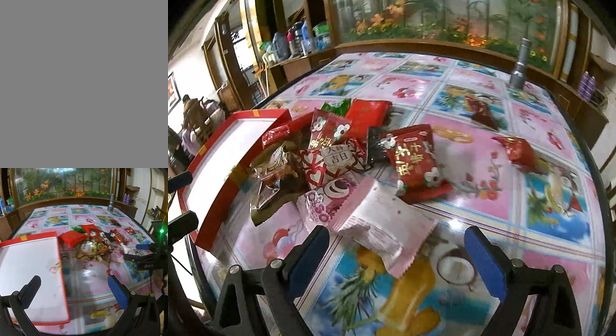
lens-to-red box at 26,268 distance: 170 millimetres
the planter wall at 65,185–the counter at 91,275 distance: 1438 millimetres
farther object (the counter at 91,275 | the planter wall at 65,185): The planter wall
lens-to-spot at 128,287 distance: 169 millimetres
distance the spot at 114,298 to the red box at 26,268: 233 millimetres
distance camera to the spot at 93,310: 131 millimetres
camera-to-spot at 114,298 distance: 150 millimetres
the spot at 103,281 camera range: 181 millimetres
